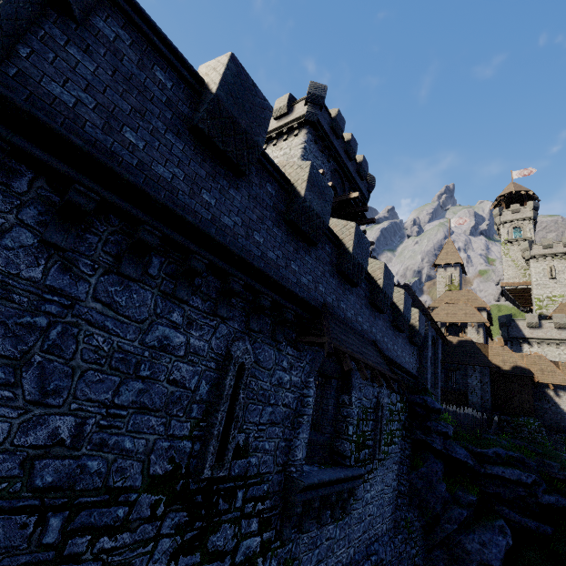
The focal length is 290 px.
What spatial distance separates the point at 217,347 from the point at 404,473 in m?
14.6

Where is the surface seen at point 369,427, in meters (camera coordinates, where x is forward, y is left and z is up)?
(12.07, -3.59, -5.98)

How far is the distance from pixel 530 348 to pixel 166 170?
54199mm

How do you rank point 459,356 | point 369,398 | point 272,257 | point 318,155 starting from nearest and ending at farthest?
point 272,257, point 369,398, point 318,155, point 459,356

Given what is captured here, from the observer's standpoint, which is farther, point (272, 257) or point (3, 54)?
point (272, 257)

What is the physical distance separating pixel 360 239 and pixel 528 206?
215 ft

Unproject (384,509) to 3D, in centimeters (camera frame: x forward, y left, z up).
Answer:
(1283, -446, -997)

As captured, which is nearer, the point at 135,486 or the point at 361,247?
the point at 135,486

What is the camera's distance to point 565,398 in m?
27.6

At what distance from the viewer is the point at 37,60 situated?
3.55 m

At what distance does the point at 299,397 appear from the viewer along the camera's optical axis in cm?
821

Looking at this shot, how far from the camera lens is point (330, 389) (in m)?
10.5

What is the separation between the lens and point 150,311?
4.90 m

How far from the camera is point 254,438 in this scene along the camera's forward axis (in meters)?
6.68

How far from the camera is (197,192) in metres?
5.32

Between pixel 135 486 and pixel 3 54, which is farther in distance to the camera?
pixel 135 486

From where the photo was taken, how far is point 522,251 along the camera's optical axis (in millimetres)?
51904

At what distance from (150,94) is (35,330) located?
3.92m

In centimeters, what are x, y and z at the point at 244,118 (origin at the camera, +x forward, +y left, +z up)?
(568, 76, 320)

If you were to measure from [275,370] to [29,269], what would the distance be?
17.6 ft

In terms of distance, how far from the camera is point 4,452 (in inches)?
134

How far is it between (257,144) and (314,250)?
3.50 m

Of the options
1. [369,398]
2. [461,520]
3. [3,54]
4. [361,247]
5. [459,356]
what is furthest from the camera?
[459,356]
